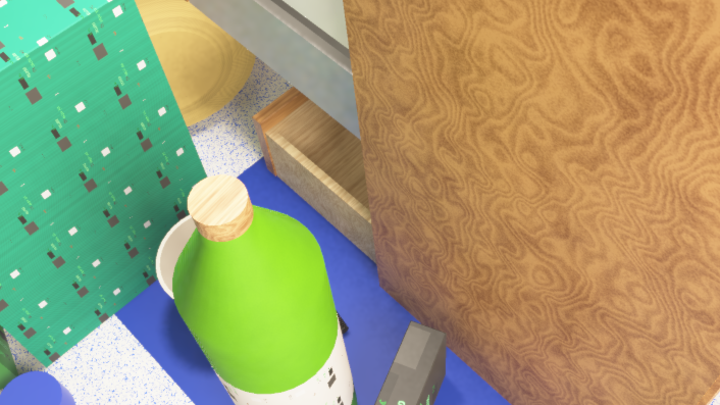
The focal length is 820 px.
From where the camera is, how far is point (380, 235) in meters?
0.635

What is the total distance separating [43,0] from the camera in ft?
1.725

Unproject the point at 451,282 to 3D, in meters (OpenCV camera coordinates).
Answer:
(0.065, 0.057, 0.585)

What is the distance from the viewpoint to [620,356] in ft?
1.506

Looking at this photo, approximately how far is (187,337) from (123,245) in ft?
0.320

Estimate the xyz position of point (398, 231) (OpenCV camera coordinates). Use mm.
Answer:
(28, 21, 600)

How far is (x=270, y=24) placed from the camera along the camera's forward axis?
1.860 ft

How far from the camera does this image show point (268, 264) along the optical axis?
434 millimetres

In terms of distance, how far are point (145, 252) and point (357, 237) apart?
0.182 metres

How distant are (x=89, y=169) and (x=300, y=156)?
0.608 ft

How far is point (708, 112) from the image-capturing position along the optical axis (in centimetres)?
28.9

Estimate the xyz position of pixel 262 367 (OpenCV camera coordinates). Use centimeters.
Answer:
(-5.6, 9.6, 47.9)

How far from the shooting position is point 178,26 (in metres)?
0.909

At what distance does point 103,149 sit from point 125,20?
0.103 meters

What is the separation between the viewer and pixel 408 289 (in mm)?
668

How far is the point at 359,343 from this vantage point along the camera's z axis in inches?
27.38

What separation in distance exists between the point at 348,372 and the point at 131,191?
221 mm
